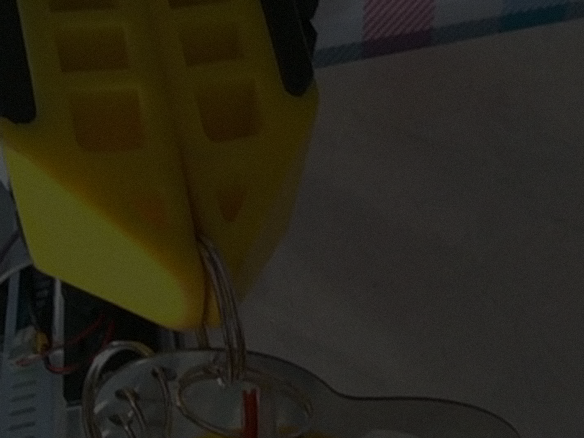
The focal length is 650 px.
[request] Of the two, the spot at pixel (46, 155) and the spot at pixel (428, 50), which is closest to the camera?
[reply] The spot at pixel (46, 155)
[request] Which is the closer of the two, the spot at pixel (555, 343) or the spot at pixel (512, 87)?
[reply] The spot at pixel (555, 343)
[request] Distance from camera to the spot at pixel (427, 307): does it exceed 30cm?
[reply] Yep
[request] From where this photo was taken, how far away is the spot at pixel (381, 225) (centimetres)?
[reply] 54.2cm
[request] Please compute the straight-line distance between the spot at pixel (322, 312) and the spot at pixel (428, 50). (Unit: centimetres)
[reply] 37.9cm
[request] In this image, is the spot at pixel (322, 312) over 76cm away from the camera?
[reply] Nope
